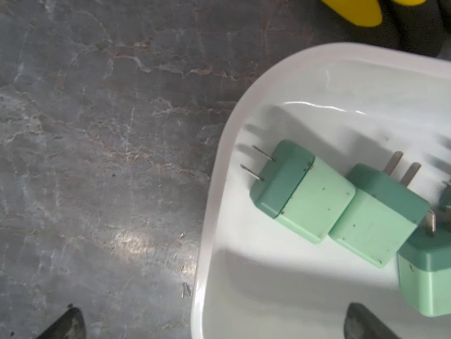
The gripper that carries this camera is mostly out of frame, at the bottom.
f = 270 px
the white storage box at (218, 202) lateral offset from jaws: 0.4 cm right
axial distance tip to the white storage box at (218, 202): 3.3 cm
wrist-cam vertical offset from the gripper's centerline to the white storage box at (218, 202): 3.0 cm up
